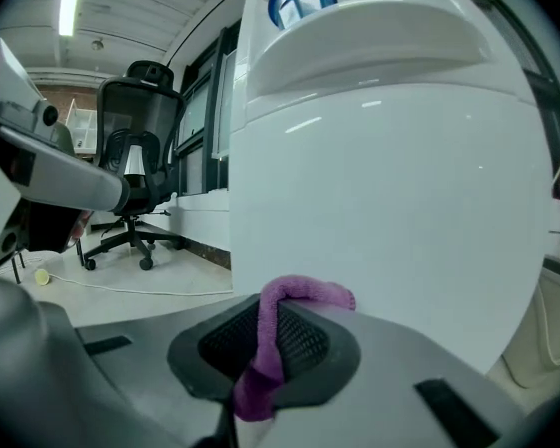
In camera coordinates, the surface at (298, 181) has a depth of 108 millimeters.
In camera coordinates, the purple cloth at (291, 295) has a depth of 96 millimeters.
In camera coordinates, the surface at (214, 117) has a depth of 1138 millimeters.
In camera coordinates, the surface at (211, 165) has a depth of 1189 millimeters.
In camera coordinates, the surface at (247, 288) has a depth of 152 millimeters.
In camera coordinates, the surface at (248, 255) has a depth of 146 millimeters.
